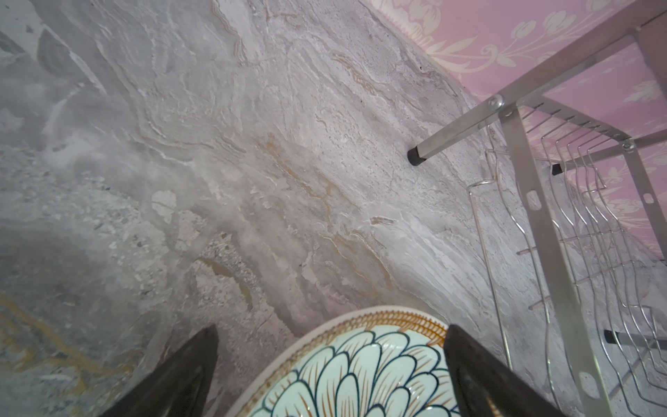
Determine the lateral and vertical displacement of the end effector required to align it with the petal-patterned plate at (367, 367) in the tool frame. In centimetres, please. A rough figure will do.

right: 2 cm / down: 6 cm

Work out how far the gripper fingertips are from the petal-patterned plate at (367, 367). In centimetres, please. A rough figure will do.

around 7 cm

